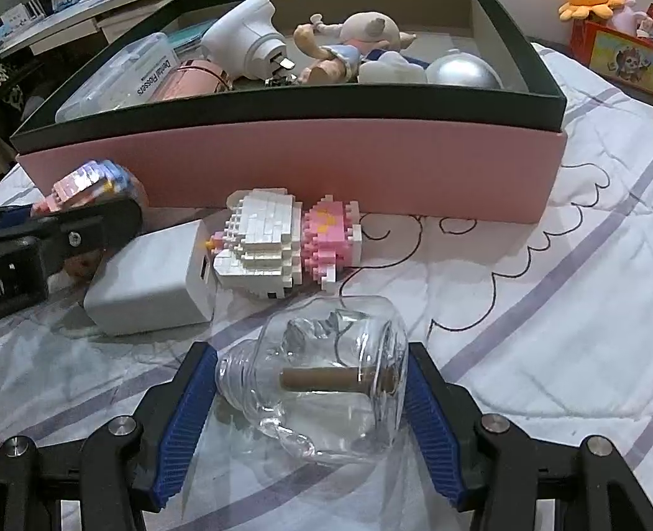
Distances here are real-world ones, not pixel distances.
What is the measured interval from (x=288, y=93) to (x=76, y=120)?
0.108 metres

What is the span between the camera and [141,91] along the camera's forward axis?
17.6 cm

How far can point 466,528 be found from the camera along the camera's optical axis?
0.085 m

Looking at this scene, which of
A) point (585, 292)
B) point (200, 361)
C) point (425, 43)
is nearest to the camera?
point (200, 361)

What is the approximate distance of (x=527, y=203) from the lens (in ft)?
0.454

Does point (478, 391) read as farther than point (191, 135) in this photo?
No

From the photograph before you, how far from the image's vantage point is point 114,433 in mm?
66

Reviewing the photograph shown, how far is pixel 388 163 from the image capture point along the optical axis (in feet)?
0.451

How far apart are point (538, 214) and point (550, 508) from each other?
0.368ft

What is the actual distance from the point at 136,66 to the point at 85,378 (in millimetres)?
162

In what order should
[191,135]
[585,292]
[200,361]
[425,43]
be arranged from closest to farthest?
[200,361], [585,292], [191,135], [425,43]

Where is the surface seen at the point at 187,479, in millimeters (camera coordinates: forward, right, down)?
(104, -43, 69)

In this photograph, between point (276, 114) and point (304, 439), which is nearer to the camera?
point (304, 439)

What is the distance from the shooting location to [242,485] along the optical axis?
102 mm

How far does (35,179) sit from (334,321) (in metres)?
0.206

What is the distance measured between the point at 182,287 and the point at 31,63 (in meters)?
1.816

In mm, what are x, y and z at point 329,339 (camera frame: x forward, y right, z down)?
(115, 1, 23)

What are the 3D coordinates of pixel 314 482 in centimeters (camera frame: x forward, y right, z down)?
(10.1, -0.3, 6.5)

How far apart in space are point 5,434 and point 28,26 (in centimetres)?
227.9

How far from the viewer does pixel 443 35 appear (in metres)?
0.262

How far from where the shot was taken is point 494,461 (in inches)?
2.53

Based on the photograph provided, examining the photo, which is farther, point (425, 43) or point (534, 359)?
point (425, 43)

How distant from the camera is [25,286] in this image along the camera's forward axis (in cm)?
8.2
